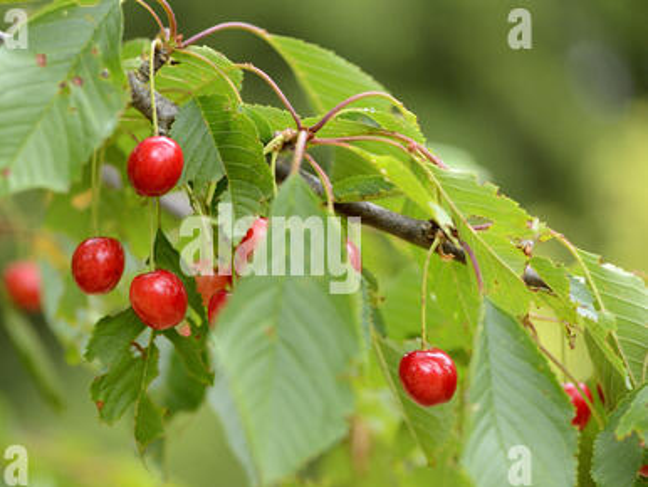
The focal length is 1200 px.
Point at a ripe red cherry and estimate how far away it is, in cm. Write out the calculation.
Position in the image: (155, 165)
Edges: (141, 195), (168, 138)
Size in the image = √((168 - 141)² + (195 - 138)²) = 63 px
Actual size ≈ 2.2 cm
Depth = focal length · actual size / size in the image = 1200 · 2.2 / 63 = 41.9 cm
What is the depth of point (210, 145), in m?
0.441
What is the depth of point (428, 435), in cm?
51.0
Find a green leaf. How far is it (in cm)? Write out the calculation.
Position in the image: (282, 361)
Edges: (272, 482), (299, 180)
Size in the image = √((299 - 272)² + (482 - 180)²) = 303 px
Actual size ≈ 8.8 cm
Depth = focal length · actual size / size in the image = 1200 · 8.8 / 303 = 34.9 cm
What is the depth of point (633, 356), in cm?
44.7
